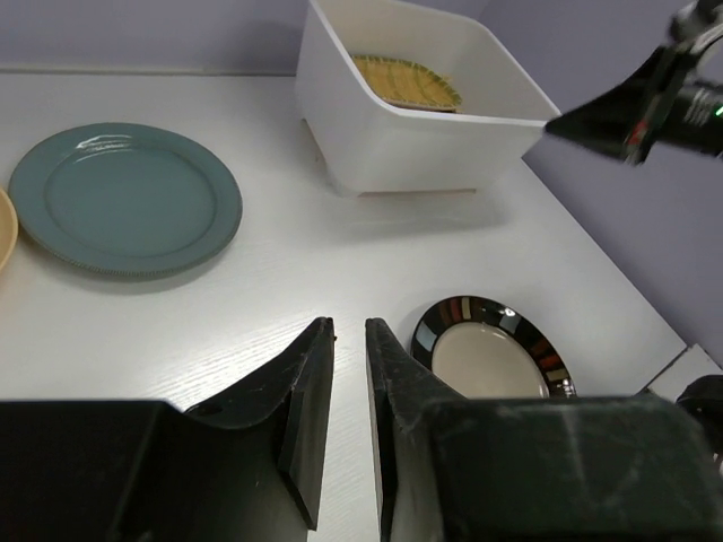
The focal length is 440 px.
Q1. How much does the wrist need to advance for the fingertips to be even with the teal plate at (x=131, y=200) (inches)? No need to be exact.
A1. roughly 11 in

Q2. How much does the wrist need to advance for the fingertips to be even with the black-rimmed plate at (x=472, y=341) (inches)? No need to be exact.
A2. roughly 8 in

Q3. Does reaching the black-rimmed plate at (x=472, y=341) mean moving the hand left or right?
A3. right

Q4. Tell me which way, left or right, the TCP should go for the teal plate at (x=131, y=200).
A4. left

